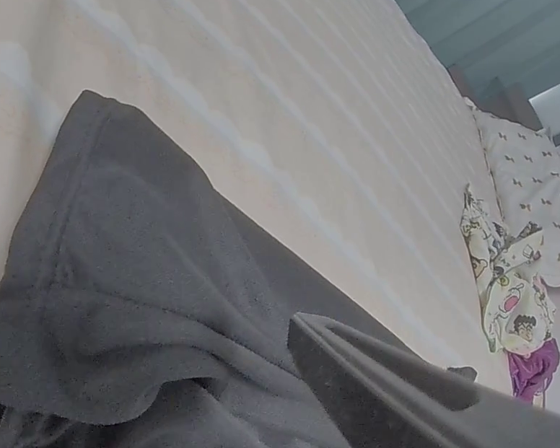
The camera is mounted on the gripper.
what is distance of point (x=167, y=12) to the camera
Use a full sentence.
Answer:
Point (x=167, y=12) lies at roughly 209 mm from the camera.
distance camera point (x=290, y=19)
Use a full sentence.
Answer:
The depth of point (x=290, y=19) is 365 mm.
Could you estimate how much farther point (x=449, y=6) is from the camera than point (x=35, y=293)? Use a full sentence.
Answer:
In this image, point (x=449, y=6) is behind point (x=35, y=293) by roughly 1382 mm.
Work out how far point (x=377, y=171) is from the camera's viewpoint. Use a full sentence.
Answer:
Relative to the camera, point (x=377, y=171) sits at a depth of 400 mm.
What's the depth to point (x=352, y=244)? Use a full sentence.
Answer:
The range from the camera to point (x=352, y=244) is 309 mm.
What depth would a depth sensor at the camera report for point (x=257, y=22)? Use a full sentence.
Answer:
The camera is separated from point (x=257, y=22) by 302 mm.
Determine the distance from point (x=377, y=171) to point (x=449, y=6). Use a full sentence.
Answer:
The 3D distance between point (x=377, y=171) and point (x=449, y=6) comes to 1513 mm.
